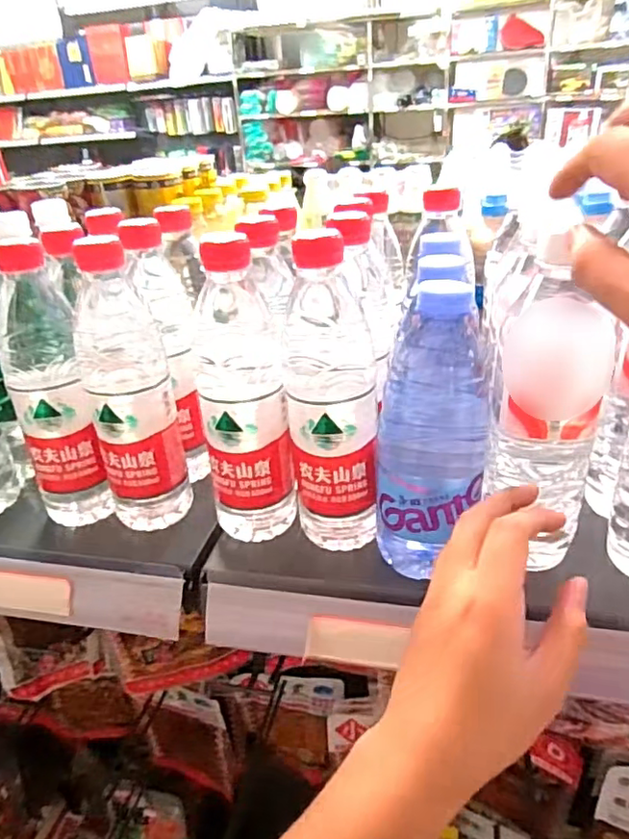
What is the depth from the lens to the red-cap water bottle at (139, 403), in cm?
44.1
